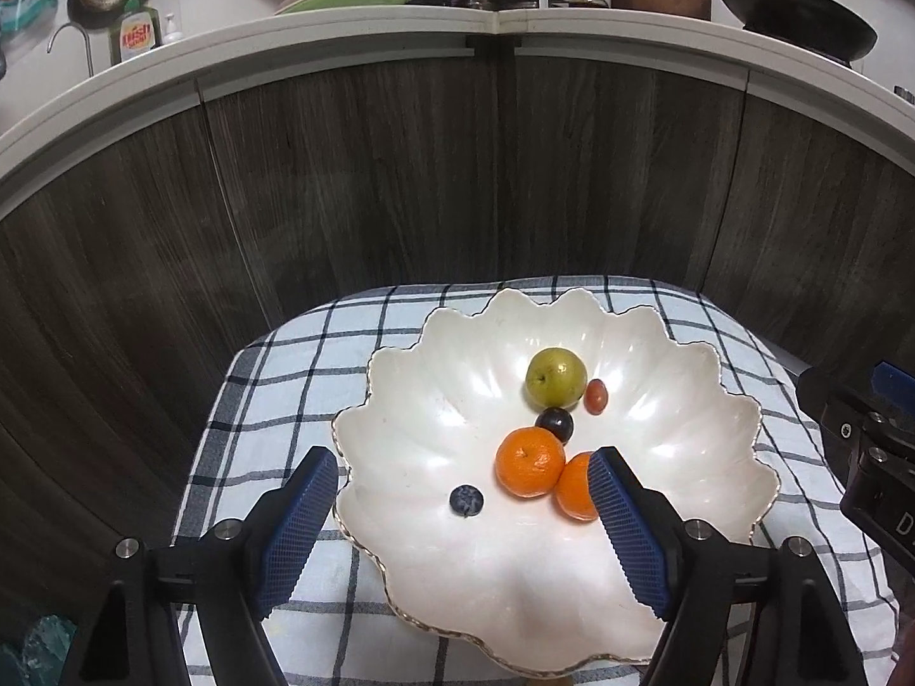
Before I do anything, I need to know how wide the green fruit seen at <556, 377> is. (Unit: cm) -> 4.6
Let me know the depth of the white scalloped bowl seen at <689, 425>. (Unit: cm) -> 26.0
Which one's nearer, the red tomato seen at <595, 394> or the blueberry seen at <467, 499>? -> blueberry
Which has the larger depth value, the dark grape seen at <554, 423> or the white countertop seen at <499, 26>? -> white countertop
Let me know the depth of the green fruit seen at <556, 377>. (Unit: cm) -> 28.0
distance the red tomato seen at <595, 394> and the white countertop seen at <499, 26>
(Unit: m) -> 0.543
